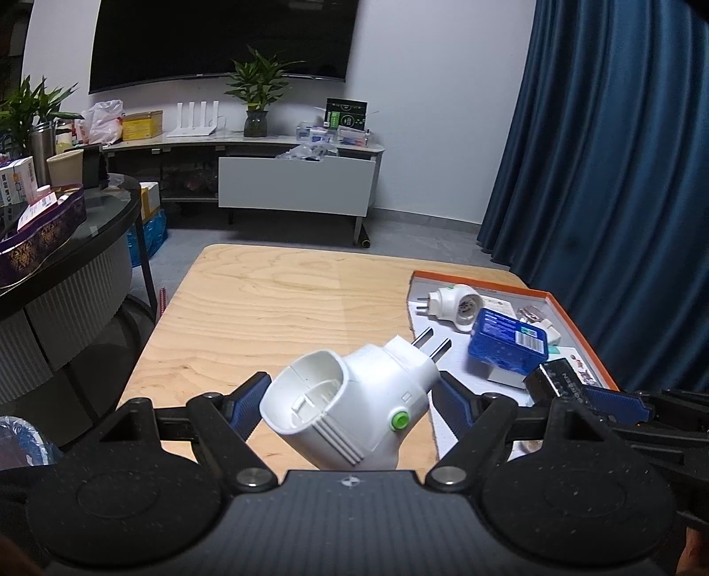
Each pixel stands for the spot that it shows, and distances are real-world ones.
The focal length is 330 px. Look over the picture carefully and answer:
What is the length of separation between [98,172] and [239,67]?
813 mm

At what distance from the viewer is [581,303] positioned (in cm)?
102.5

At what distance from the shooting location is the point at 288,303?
0.400 m

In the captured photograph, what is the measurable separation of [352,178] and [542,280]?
86.9 centimetres

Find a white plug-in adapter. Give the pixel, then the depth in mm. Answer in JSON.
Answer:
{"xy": [351, 406], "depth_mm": 109}

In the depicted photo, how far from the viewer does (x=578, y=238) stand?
1.045m

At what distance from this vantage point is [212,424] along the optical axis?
8.1 centimetres

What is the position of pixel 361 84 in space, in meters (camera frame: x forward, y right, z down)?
(1.300, 0.039, -1.021)

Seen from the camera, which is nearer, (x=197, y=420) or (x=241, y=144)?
(x=197, y=420)

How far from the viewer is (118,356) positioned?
0.688 m

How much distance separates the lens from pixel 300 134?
49.00 inches

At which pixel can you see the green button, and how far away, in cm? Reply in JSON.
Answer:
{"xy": [400, 418], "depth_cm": 11.7}

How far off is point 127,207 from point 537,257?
4.836 ft

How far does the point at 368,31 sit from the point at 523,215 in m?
1.138

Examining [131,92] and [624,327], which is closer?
[624,327]

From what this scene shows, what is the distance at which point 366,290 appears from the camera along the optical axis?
0.450 m

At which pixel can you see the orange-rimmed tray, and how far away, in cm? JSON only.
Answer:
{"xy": [560, 321], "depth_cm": 40.4}

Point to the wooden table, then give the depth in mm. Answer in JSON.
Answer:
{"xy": [266, 319], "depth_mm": 367}

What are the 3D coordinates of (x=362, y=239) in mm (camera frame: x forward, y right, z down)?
(1450, 41, -285)

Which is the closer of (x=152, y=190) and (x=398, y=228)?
(x=152, y=190)

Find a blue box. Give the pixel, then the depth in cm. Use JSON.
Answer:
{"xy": [505, 343], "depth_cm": 30.4}

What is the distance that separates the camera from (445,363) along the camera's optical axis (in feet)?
1.138
